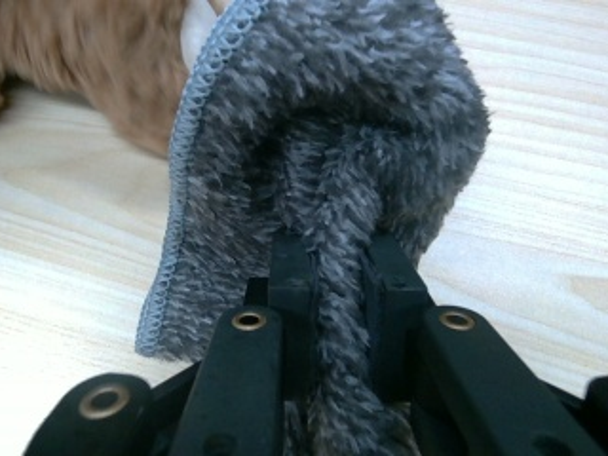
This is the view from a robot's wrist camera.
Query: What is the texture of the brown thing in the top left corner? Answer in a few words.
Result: Soft and furry
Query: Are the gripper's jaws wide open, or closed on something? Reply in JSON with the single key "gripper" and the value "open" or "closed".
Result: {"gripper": "closed"}
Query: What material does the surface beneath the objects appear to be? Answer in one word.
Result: Wood
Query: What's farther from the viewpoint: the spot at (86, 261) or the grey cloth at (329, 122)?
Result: the spot at (86, 261)
